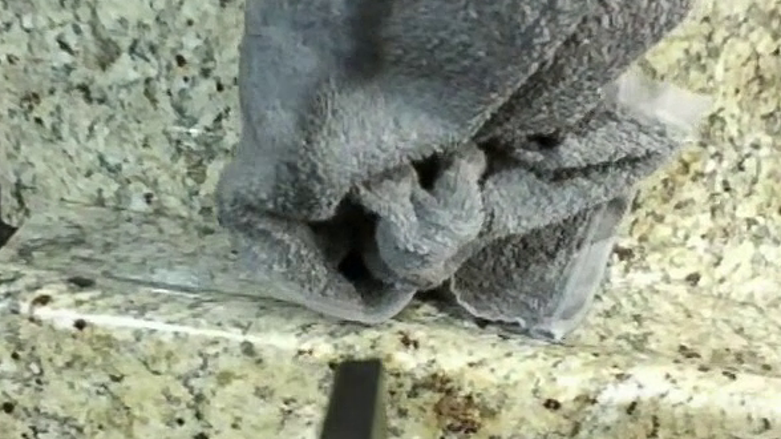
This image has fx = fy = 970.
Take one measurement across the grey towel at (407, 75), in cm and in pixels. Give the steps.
Real size ≈ 16.4 cm
Edge pixels: (239, 73), (657, 80)
Size in pixels = √((657 − 239)² + (80 − 73)²) = 418 px
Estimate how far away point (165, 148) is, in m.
0.484
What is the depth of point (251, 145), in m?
0.339
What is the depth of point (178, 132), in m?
0.481
